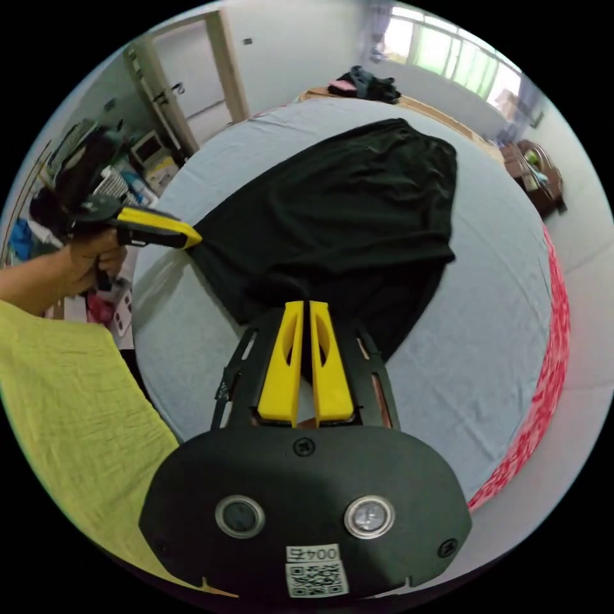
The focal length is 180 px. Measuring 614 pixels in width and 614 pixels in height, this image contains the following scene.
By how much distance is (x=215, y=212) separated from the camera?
0.296 metres

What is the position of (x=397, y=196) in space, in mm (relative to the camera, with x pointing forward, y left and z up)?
(288, -177, 231)

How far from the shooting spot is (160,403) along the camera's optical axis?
0.761 ft

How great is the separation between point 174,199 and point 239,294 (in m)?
0.372

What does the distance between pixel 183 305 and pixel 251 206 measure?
0.713 feet

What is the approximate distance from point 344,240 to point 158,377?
0.408m

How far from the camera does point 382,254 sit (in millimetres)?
254

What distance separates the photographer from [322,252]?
0.262 m

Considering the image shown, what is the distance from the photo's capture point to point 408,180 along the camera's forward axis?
29.3cm

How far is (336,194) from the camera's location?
11.48 inches

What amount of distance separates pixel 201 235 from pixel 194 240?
29 mm

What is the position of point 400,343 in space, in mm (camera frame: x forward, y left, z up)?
(239, -134, -46)

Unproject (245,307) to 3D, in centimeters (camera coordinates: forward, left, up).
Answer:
(25.5, 9.5, 0.6)

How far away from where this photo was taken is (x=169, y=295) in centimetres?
27.3

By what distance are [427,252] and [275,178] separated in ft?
1.051

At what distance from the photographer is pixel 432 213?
26.5cm

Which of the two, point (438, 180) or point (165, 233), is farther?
point (438, 180)

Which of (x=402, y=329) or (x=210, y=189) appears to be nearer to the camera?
(x=402, y=329)

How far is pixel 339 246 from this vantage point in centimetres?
26.8

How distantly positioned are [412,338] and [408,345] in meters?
0.014
